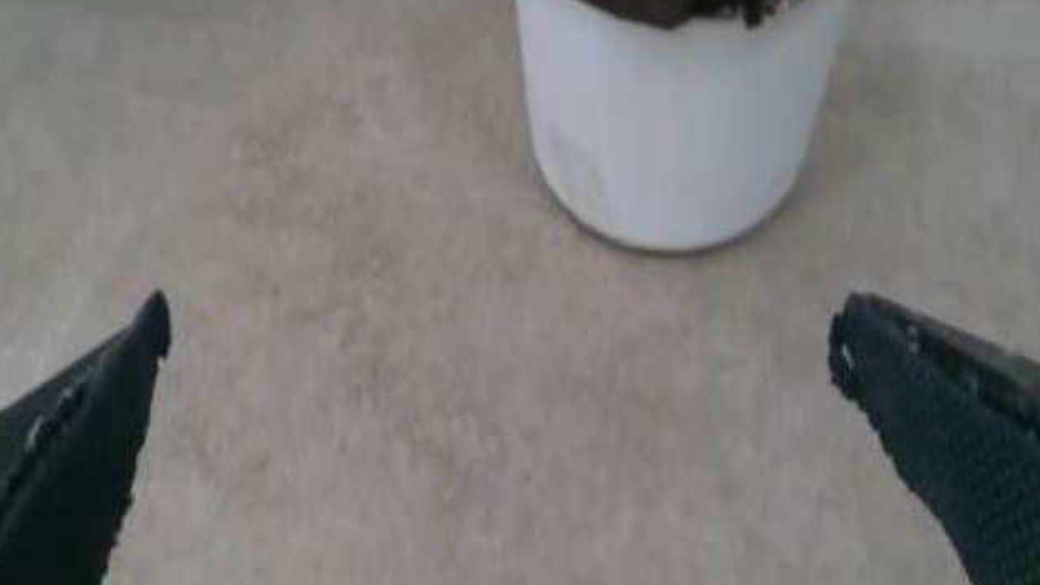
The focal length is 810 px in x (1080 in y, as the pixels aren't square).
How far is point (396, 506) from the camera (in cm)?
50.0
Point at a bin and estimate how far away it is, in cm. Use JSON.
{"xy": [676, 110], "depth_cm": 49.1}
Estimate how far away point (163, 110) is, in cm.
76.0
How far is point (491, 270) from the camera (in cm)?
59.3
